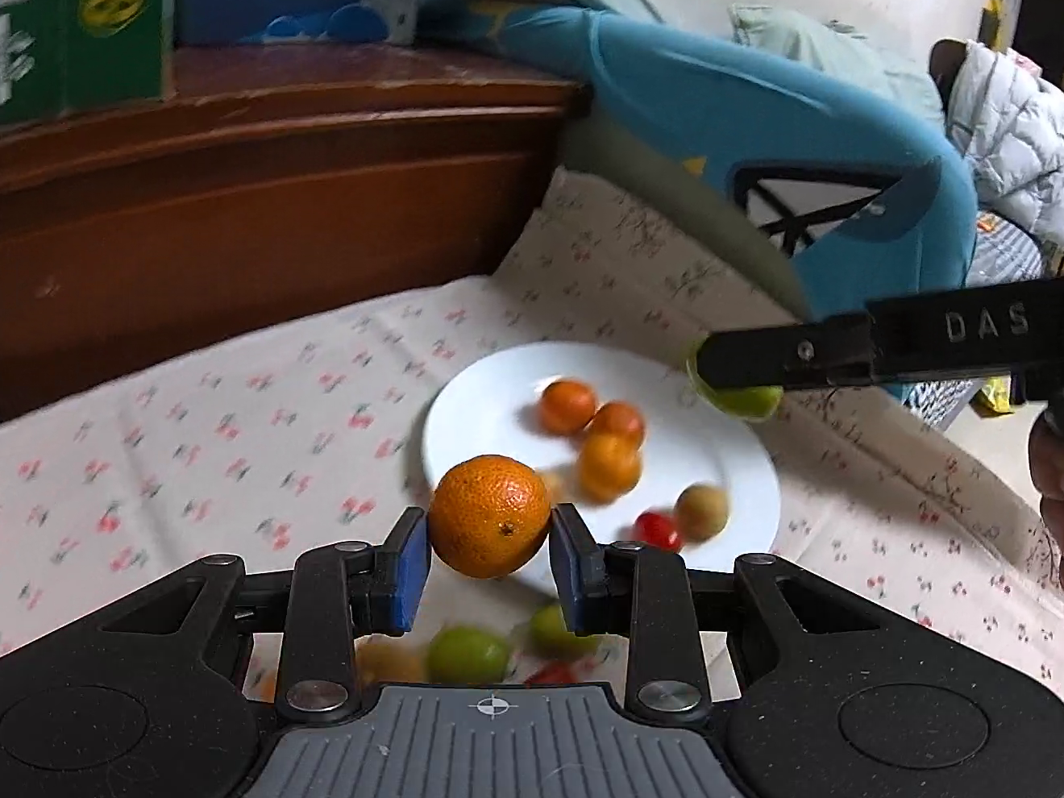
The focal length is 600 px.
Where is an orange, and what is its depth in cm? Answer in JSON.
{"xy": [490, 517], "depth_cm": 14.3}
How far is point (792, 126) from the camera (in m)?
0.31
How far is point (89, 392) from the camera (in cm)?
31.2
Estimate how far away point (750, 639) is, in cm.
8.0
